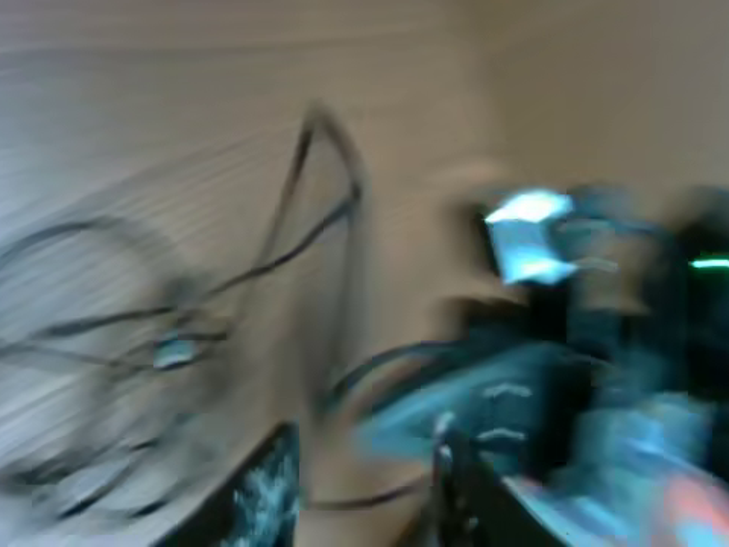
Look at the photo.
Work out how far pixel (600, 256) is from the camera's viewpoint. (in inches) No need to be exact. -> 8 inches, roughly.
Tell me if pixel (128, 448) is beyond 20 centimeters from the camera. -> yes
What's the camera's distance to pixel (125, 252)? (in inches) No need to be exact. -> Maybe 16 inches.
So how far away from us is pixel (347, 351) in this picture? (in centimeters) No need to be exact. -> Approximately 56 centimeters.
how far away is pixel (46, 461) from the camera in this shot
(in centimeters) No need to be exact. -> 34 centimeters, roughly.
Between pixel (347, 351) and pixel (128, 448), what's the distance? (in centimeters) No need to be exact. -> My estimate is 25 centimeters.
